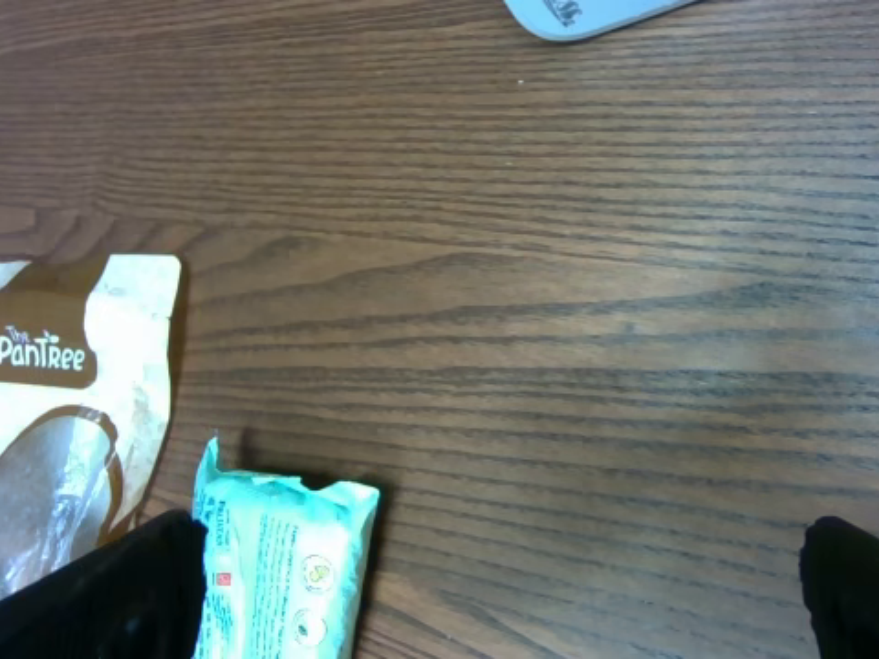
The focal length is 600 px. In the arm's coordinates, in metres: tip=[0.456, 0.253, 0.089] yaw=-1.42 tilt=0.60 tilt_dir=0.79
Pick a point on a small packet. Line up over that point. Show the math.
Small packet: pixel (286, 529)
Going straight down, the gripper lands at: (635, 451)
Offset right in the image ≈ -0.114 m
Offset up in the image ≈ -0.031 m
Image right, in the arm's axes = (cos(yaw), sin(yaw)) = (cos(-1.42), sin(-1.42)) = (0.150, -0.989)
Image up, in the arm's axes = (-sin(yaw), cos(yaw)) = (0.989, 0.150)
Move = offset right · image right + offset up · image up = -0.114 · (0.150, -0.989) + (-0.031) · (0.989, 0.150) = (-0.048, 0.108) m
Target = tip + move = (0.456, 0.253) + (-0.048, 0.108) = (0.408, 0.361) m
Distance to move = √((-0.048)² + 0.108²) = 0.118 m
Lined up before moving (within 0.02 m)? 0.118 ≥ 0.02, so no
